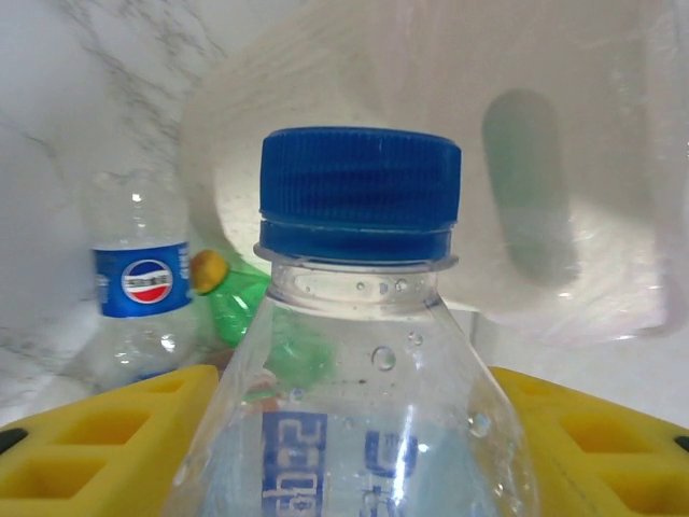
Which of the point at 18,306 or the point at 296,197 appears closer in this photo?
the point at 296,197

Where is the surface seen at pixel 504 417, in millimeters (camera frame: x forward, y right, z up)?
(75, 29, -29)

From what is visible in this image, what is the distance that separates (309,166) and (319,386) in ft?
0.131

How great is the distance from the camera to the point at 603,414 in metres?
0.070

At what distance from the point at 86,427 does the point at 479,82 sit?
6.38 inches

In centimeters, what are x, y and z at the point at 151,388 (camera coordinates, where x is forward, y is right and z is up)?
(7.9, -3.6, -2.5)

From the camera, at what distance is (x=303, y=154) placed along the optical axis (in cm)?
8.0

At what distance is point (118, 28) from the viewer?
297mm

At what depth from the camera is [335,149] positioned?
0.256 ft

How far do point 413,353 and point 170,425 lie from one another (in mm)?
43

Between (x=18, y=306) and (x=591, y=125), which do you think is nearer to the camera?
(x=591, y=125)

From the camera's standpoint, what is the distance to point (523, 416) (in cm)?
7.1

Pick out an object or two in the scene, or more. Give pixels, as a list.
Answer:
- clear blue-capped bottle [359, 333]

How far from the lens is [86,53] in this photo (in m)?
0.280

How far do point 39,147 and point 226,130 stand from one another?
0.371 feet

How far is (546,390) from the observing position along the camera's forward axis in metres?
0.079

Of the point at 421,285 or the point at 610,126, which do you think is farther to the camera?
the point at 610,126

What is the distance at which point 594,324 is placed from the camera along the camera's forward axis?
0.602 feet
